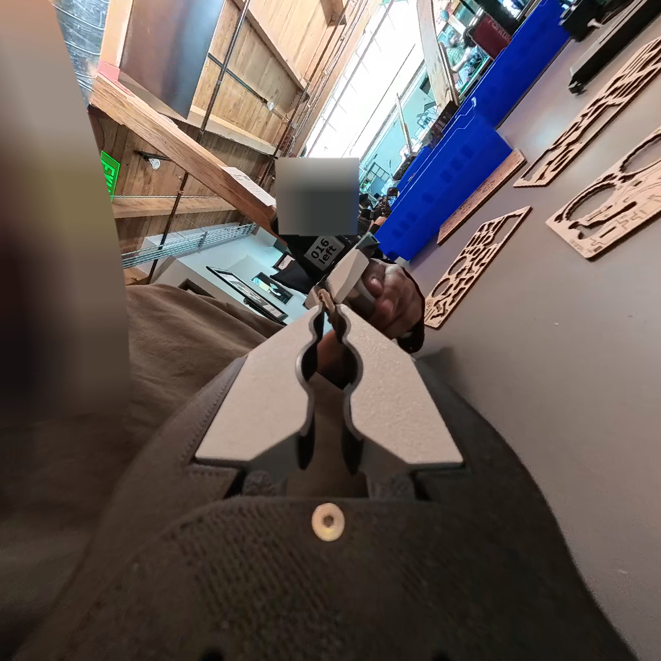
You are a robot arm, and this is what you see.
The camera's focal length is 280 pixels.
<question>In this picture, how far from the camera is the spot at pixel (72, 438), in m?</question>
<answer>0.187 metres.</answer>
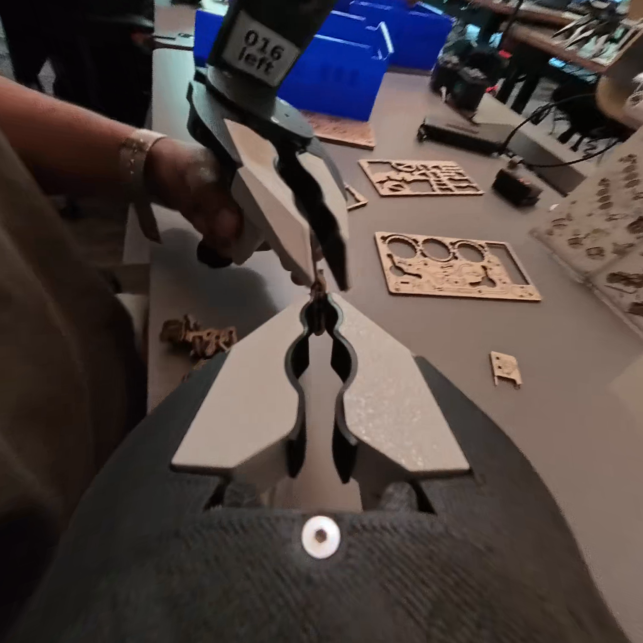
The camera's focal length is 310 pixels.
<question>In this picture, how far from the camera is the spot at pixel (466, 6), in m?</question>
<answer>2.086 metres.</answer>
